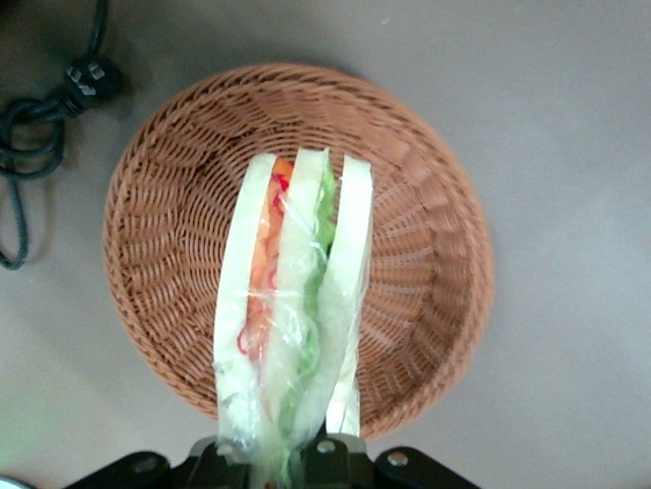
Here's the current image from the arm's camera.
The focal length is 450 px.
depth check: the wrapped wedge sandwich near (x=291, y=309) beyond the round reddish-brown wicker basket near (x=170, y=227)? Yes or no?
no
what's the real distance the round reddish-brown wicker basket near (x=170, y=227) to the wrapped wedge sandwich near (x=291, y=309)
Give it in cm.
27.9 cm
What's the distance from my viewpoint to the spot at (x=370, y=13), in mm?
317 mm
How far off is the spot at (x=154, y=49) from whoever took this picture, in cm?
35.6 cm
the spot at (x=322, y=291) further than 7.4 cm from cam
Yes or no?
yes
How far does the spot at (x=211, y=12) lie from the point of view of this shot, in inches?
13.3 in
